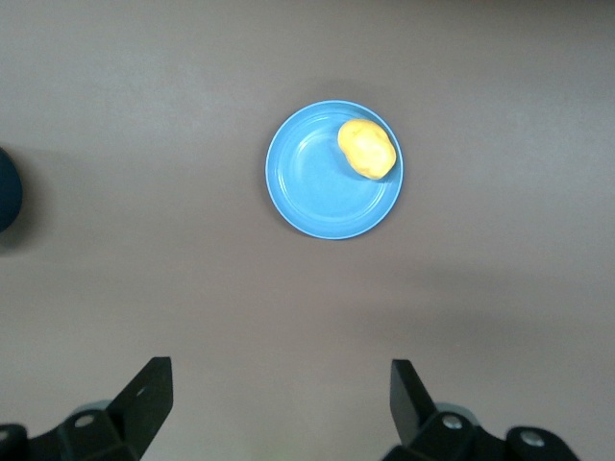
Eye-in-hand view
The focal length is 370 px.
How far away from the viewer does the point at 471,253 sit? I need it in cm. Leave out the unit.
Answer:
57.2
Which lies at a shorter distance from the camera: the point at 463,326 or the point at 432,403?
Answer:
point at 432,403
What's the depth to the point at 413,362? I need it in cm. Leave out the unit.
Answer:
59.5
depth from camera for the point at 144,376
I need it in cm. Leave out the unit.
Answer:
13.0
